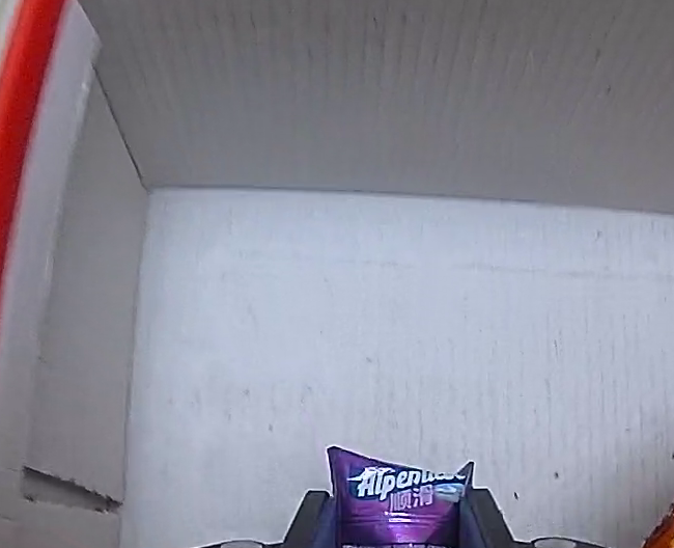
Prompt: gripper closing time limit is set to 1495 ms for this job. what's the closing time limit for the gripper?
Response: it's set to 1495 ms.

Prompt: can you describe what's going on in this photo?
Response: a gripper at the bottom of the view is holding a small shiny alpenliebe packet between its dark jaws. it's inside a pale cardboard box that looks mostly empty, with a bit of something shiny and orange poking in at the bottom right corner.

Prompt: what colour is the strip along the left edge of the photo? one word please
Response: red

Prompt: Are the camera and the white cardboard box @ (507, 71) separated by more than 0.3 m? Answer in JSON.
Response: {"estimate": false}

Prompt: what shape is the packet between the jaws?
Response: it's roughly a pillow shape with pointy top corners.

